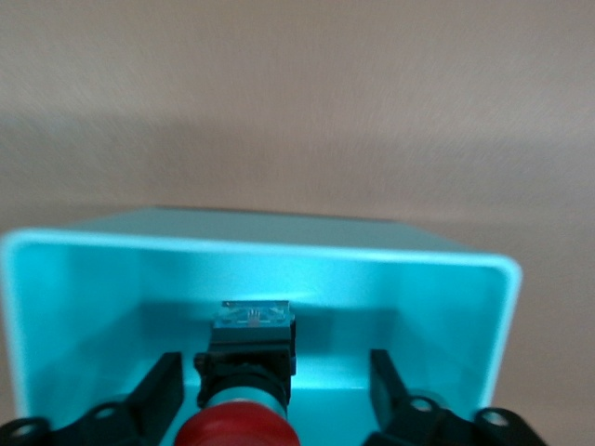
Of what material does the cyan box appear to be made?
The cyan box appears to be made of plastic.
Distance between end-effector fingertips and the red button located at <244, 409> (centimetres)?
6.0 cm
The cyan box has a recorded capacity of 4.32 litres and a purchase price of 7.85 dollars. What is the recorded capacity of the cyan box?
The recorded capacity of the cyan box is 4.32 litres.
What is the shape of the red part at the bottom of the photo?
The red part is rounded, with a dome-like form.
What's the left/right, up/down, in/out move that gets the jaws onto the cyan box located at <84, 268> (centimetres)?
left 6.8 cm, then up 5.0 cm, then back 3.0 cm
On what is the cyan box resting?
On a brownish-beige surface.
